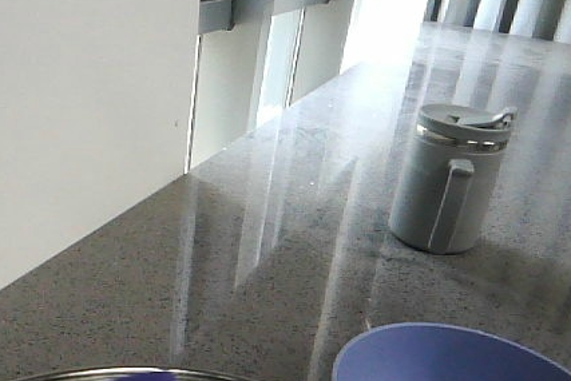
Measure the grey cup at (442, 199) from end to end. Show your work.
Actual span: about 13.5 cm
Edge pixels: (428, 250), (469, 109)
Span in pixels = sqrt((469 - 428)^2 + (250 - 109)^2) = 147 px
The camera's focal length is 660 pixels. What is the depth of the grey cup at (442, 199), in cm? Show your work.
Depth = focal length * actual span / span in pixels = 660 * 13.5 / 147 = 60.6 cm
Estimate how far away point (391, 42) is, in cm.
164.0
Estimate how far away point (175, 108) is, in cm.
66.0
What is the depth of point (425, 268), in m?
0.596
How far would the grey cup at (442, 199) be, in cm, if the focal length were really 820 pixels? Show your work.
Depth = focal length * actual span / span in pixels = 820 * 13.5 / 147 = 75.3 cm
